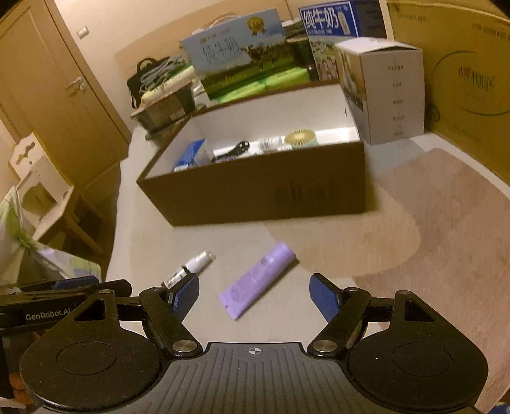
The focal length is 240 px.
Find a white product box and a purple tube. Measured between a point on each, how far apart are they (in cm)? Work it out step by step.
White product box: at (379, 72), depth ≈ 29.5 cm
Purple tube: at (238, 298), depth ≈ 28.5 cm
Difference in the image plane ≈ 40.7 cm
Depth difference = 29.5 − 28.5 = 1.0 cm
Total distance = √(difference in the image plane² + depth difference²) = √(40.7² + 1.0²) = 40.7 cm
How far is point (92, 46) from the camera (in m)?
1.06
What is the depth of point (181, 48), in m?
1.28
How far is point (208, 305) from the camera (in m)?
0.30
